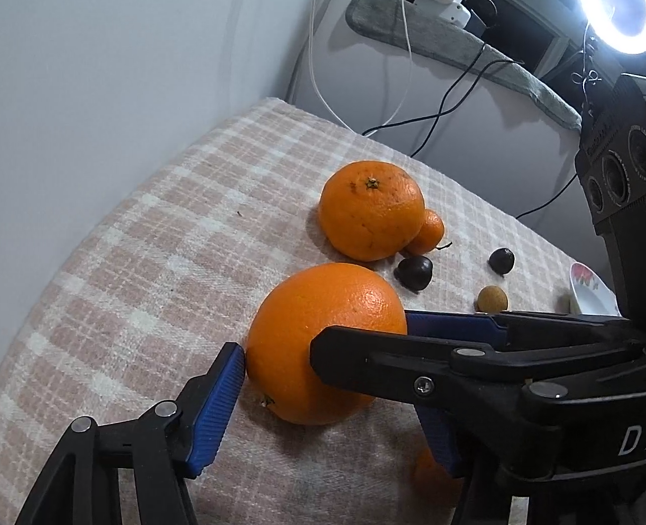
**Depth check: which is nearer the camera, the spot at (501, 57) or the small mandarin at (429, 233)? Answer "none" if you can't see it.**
small mandarin at (429, 233)

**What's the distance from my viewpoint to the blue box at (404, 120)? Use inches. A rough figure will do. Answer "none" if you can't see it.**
none

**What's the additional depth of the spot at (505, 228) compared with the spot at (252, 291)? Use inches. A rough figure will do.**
7

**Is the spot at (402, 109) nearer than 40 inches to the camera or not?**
Yes.

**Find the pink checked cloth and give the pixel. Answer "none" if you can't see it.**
(129, 295)

